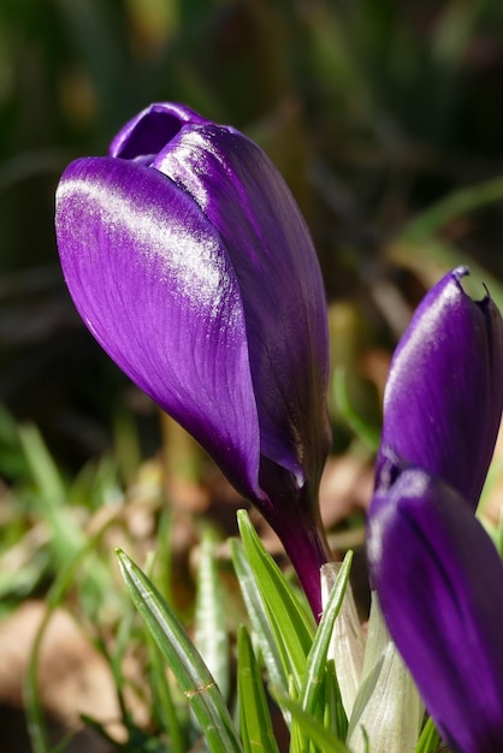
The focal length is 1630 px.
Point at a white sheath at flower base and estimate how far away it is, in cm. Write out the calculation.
Location: (384, 697)
Edge pixels: (374, 593), (388, 752)
Apparent span = √((388 − 374)² + (752 − 593)²) = 160 px
Physical span ≈ 1.8 cm
Distance from the camera = focal length × physical span ÷ apparent span = 1630 × 1.8 ÷ 160 = 18.3 cm
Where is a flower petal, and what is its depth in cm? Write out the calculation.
Location: (266, 286)
Edge pixels: (212, 124), (317, 488)
Apparent span = √((317 − 212)² + (488 − 124)²) = 379 px
Physical span ≈ 4.2 cm
Distance from the camera = focal length × physical span ÷ apparent span = 1630 × 4.2 ÷ 379 = 18.1 cm
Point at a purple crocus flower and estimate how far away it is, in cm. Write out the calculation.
Location: (211, 306)
Edge pixels: (128, 125), (319, 609)
Apparent span = √((319 − 128)² + (609 − 125)²) = 520 px
Physical span ≈ 5.6 cm
Distance from the camera = focal length × physical span ÷ apparent span = 1630 × 5.6 ÷ 520 = 17.6 cm
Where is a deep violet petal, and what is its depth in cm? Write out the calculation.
Location: (163, 302)
Edge pixels: (86, 160), (261, 494)
Apparent span = √((261 − 86)² + (494 − 160)²) = 377 px
Physical span ≈ 4.0 cm
Distance from the camera = focal length × physical span ÷ apparent span = 1630 × 4.0 ÷ 377 = 17.3 cm
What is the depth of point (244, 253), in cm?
17.5
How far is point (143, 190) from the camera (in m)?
0.168
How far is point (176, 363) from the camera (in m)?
0.173
